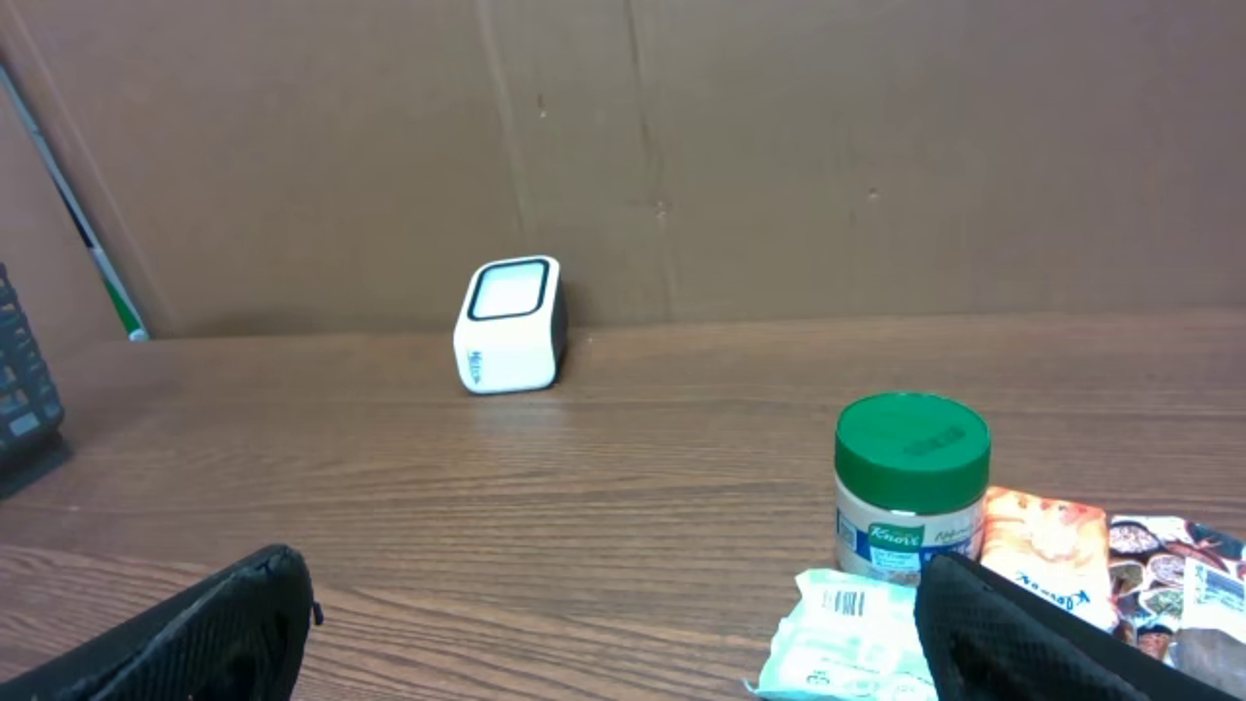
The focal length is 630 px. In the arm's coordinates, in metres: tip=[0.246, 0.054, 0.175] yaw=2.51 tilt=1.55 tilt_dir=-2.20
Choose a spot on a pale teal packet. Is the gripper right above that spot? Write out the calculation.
Pale teal packet: at (838, 633)
Spot straight below the gripper: below the image
Offset right in the image ≈ 0.070 m
Offset up in the image ≈ 0.122 m
Image right, in the arm's axes = (cos(yaw), sin(yaw)) = (cos(2.51), sin(2.51)) = (-0.807, 0.590)
Image up, in the arm's axes = (-sin(yaw), cos(yaw)) = (-0.590, -0.807)
Move = offset right × image right + offset up × image up = 0.070 × (-0.807, 0.590) + 0.122 × (-0.590, -0.807) = (-0.128, -0.057) m
Target = tip + move = (0.246, 0.054) + (-0.128, -0.057) = (0.118, -0.003) m
Distance to move = √((-0.128)² + (-0.057)²) = 0.140 m
Lined up (within 0.02 m)? 0.140 ≥ 0.02, so no
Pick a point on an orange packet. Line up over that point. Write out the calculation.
Orange packet: at (1054, 546)
Spot straight below the gripper: below the image
Offset right in the image ≈ 0.175 m
Offset up in the image ≈ 0.148 m
Image right, in the arm's axes = (cos(yaw), sin(yaw)) = (cos(2.51), sin(2.51)) = (-0.807, 0.590)
Image up, in the arm's axes = (-sin(yaw), cos(yaw)) = (-0.590, -0.807)
Move = offset right × image right + offset up × image up = 0.175 × (-0.807, 0.590) + 0.148 × (-0.590, -0.807) = (-0.229, -0.016) m
Target = tip + move = (0.246, 0.054) + (-0.229, -0.016) = (0.017, 0.038) m
Distance to move = √((-0.229)² + (-0.016)²) = 0.230 m
Lined up before the move (within 0.02 m)? 0.230 ≥ 0.02, so no
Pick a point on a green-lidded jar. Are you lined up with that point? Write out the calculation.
Green-lidded jar: at (910, 485)
Spot straight below the gripper: below the image
Offset right in the image ≈ 0.106 m
Offset up in the image ≈ 0.145 m
Image right, in the arm's axes = (cos(yaw), sin(yaw)) = (cos(2.51), sin(2.51)) = (-0.807, 0.590)
Image up, in the arm's axes = (-sin(yaw), cos(yaw)) = (-0.590, -0.807)
Move = offset right × image right + offset up × image up = 0.106 × (-0.807, 0.590) + 0.145 × (-0.590, -0.807) = (-0.171, -0.054) m
Target = tip + move = (0.246, 0.054) + (-0.171, -0.054) = (0.075, 0.000) m
Distance to move = √((-0.171)² + (-0.054)²) = 0.179 m
Lined up (within 0.02 m)? 0.179 ≥ 0.02, so no
